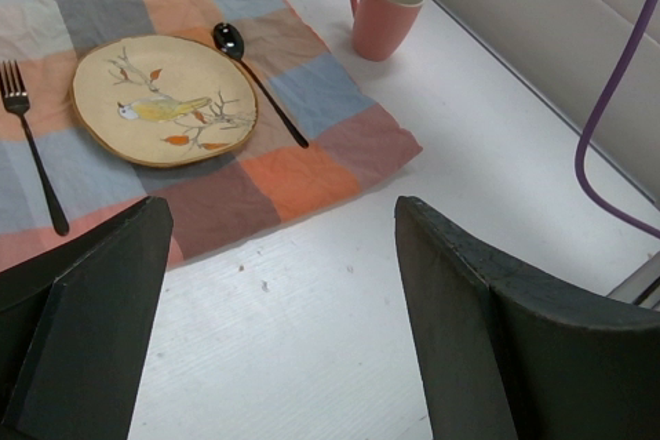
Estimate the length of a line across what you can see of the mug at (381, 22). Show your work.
True size ≈ 8.4 cm
Edge pixels: (353, 24), (414, 21)
Apparent size = √((414 − 353)² + (24 − 21)²) = 61 px
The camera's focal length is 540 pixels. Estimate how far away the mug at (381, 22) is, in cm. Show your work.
Distance from the camera = focal length × true size ÷ apparent size = 540 × 8.4 ÷ 61 = 74.4 cm
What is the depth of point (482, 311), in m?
0.078
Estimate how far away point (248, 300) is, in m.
0.479
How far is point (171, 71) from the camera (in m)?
0.625
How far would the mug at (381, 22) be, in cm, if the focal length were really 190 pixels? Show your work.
Distance from the camera = focal length × true size ÷ apparent size = 190 × 8.4 ÷ 61 = 26.2 cm
